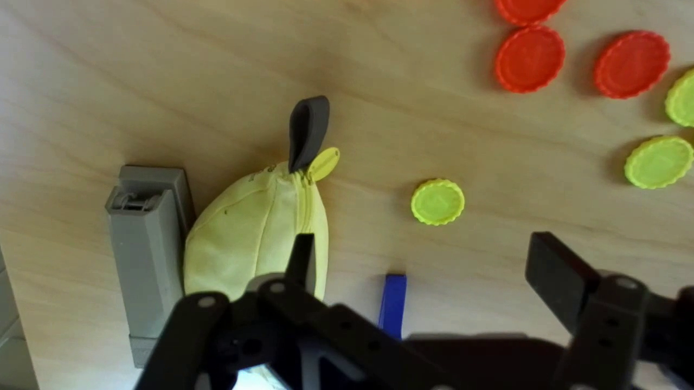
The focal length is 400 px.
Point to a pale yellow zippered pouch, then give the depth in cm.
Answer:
(246,227), 22.4 cm

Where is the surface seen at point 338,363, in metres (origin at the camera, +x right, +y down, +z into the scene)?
(-0.002, 0.035, 0.085)

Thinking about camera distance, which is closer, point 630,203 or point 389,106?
point 389,106

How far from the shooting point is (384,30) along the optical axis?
0.193 metres

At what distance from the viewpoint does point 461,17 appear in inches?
7.35

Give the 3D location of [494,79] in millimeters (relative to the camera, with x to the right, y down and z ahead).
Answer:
(74, -60, 203)

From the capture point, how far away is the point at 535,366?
86 millimetres

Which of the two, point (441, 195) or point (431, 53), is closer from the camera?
point (431, 53)

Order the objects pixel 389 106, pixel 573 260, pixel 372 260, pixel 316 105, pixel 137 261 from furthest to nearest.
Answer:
1. pixel 372 260
2. pixel 137 261
3. pixel 389 106
4. pixel 316 105
5. pixel 573 260

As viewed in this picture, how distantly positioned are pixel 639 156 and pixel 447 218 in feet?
0.354

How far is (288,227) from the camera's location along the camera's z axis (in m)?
0.219

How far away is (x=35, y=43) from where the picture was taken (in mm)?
210

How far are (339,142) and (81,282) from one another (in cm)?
25.1

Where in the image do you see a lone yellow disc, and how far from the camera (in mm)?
(437, 202), 246 mm

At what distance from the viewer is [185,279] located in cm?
25.9

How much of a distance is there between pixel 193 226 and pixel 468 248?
187mm

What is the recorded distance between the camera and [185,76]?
21.5cm

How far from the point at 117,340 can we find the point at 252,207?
249mm

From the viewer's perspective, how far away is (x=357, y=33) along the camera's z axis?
194mm
